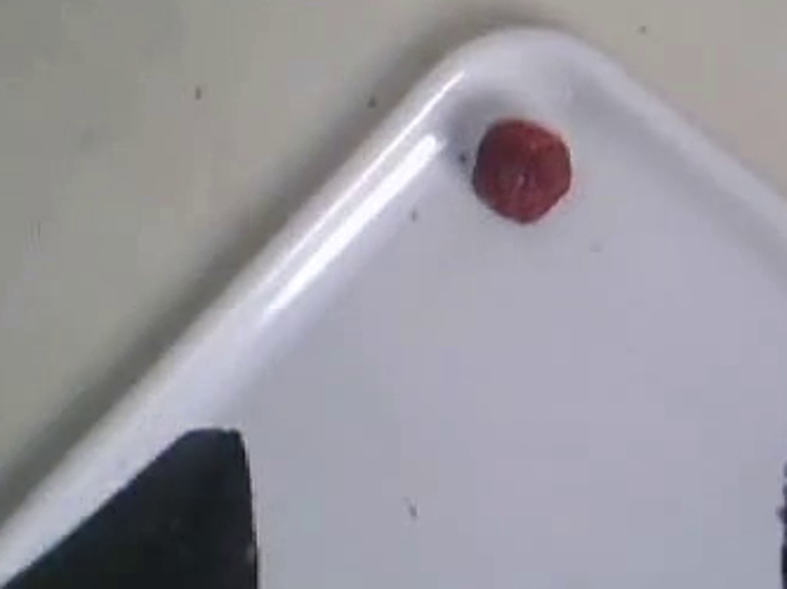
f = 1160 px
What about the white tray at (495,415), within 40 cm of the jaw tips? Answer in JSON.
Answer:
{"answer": true}
